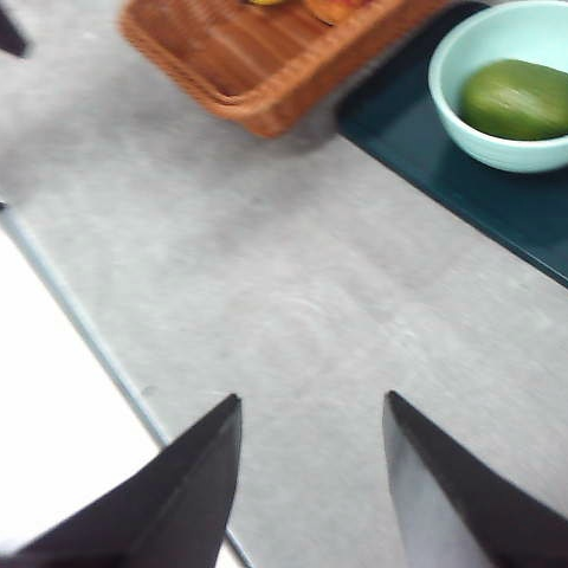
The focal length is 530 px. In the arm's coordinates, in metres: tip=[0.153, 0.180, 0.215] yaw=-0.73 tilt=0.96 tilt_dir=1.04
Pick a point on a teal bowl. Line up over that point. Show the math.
Teal bowl: at (565, 36)
Where the gripper would land: (404, 530)
Gap right in the picture ~ 0.136 m
Gap up in the picture ~ 0.286 m
Picture right, in the arm's axes = (cos(yaw), sin(yaw)) = (cos(-0.73), sin(-0.73)) = (0.745, -0.667)
Picture up, in the arm's axes = (-sin(yaw), cos(yaw)) = (0.667, 0.745)
Move = gap right * picture right + gap up * picture up = 0.136 * (0.745, -0.667) + 0.286 * (0.667, 0.745) = (0.292, 0.122) m
Target = tip + move = (0.153, 0.180) + (0.292, 0.122) = (0.445, 0.302) m
Distance to move = sqrt(0.292**2 + 0.122**2) = 0.316 m
Already lined up (within 0.02 m)? 0.316 >= 0.02, so no
